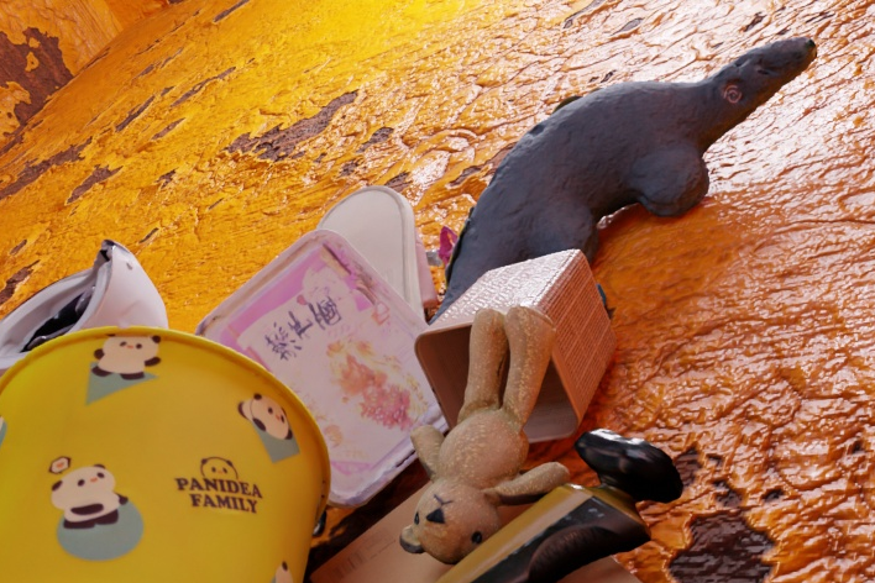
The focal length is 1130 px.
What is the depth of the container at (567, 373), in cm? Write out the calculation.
Edge pixels: (415, 345), (615, 345)
True size ≈ 13.1 cm
Size in the image = 615 − 415 = 200 px
Depth = focal length × true size ÷ size in the image = 1130 × 13.1 ÷ 200 = 74.0 cm
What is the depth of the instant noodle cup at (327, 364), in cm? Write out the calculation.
Edge pixels: (264, 266), (414, 459)
True size ≈ 17.4 cm
Size in the image = √((414 − 264)² + (459 − 266)²) = 244 px
Depth = focal length × true size ÷ size in the image = 1130 × 17.4 ÷ 244 = 80.6 cm
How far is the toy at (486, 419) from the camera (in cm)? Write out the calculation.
Edge pixels: (487, 308), (458, 562)
True size ≈ 14.8 cm
Size in the image = √((487 − 458)² + (562 − 308)²) = 256 px
Depth = focal length × true size ÷ size in the image = 1130 × 14.8 ÷ 256 = 65.3 cm
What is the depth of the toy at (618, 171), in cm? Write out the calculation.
Edge pixels: (461, 230), (813, 59)
True size ≈ 30.4 cm
Size in the image = √((813 − 461)² + (230 − 59)²) = 391 px
Depth = focal length × true size ÷ size in the image = 1130 × 30.4 ÷ 391 = 87.9 cm
